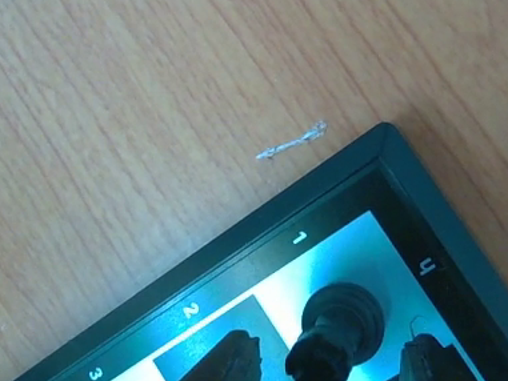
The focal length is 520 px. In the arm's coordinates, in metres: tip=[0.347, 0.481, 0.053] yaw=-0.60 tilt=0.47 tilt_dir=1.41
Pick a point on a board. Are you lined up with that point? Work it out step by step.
Board: pixel (462, 245)
Where the gripper would land: (334, 361)
Offset right in the image ≈ 0.022 m
Offset up in the image ≈ 0.019 m
Image right, in the arm's axes = (cos(yaw), sin(yaw)) = (cos(-0.60), sin(-0.60)) = (0.825, -0.565)
Image up, in the arm's axes = (-sin(yaw), cos(yaw)) = (0.565, 0.825)
Move = offset right · image right + offset up · image up = 0.022 · (0.825, -0.565) + 0.019 · (0.565, 0.825) = (0.029, 0.003) m
New position = tip + move = (0.347, 0.481) + (0.029, 0.003) = (0.376, 0.484) m
Length of the move = √(0.029² + 0.003²) = 0.029 m
Lined up (within 0.02 m)? 0.029 ≥ 0.02, so no
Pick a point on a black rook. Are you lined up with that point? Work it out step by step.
Black rook: pixel (335, 339)
Where the gripper would land: (334, 361)
Offset right in the image ≈ 0.001 m
Offset up in the image ≈ 0.006 m
Image right, in the arm's axes = (cos(yaw), sin(yaw)) = (cos(-0.60), sin(-0.60)) = (0.825, -0.565)
Image up, in the arm's axes = (-sin(yaw), cos(yaw)) = (0.565, 0.825)
Move = offset right · image right + offset up · image up = 0.001 · (0.825, -0.565) + 0.006 · (0.565, 0.825) = (0.004, 0.004) m
New position = tip + move = (0.347, 0.481) + (0.004, 0.004) = (0.351, 0.485) m
Length of the move = √(0.004² + 0.004²) = 0.006 m
Lined up (within 0.02 m)? 0.006 < 0.02, so yes
